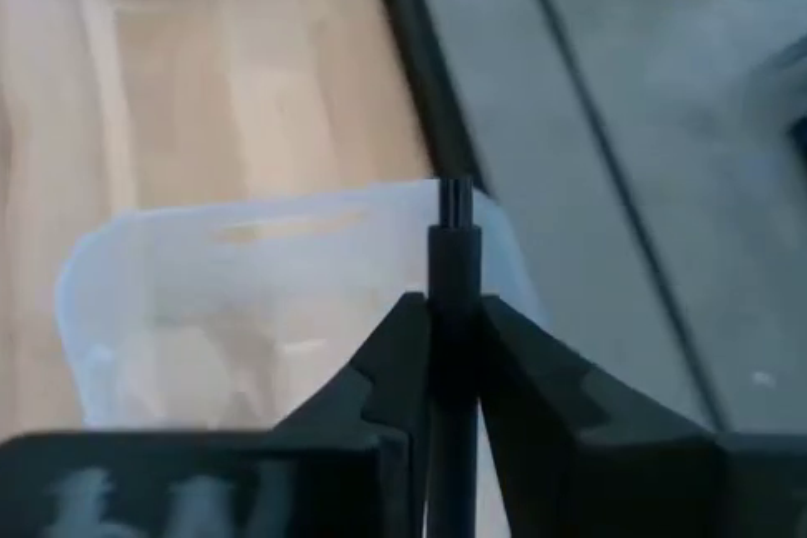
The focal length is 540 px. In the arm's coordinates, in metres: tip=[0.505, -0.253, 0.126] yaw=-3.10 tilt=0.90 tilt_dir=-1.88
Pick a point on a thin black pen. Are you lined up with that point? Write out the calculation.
Thin black pen: pixel (454, 279)
Going straight down, the gripper lands at: (443, 329)
Error right in the picture: about -0.007 m (as if seen from straight overhead; perspective puts the point's pixel right of the landing spot)
Error up in the picture: about 0.003 m
Picture right, in the arm's axes = (cos(yaw), sin(yaw)) = (cos(-3.10), sin(-3.10)) = (-0.999, -0.042)
Picture up, in the arm's axes = (-sin(yaw), cos(yaw)) = (0.042, -0.999)
Move = error right * picture right + error up * picture up = -0.007 * (-0.999, -0.042) + 0.003 * (0.042, -0.999) = (0.007, -0.003) m
Target = tip + move = (0.505, -0.253) + (0.007, -0.003) = (0.512, -0.256) m
Distance to move = sqrt(0.007^2 + (-0.003)^2) = 0.008 m
Lined up (within 0.02 m)? 0.008 < 0.02, so yes
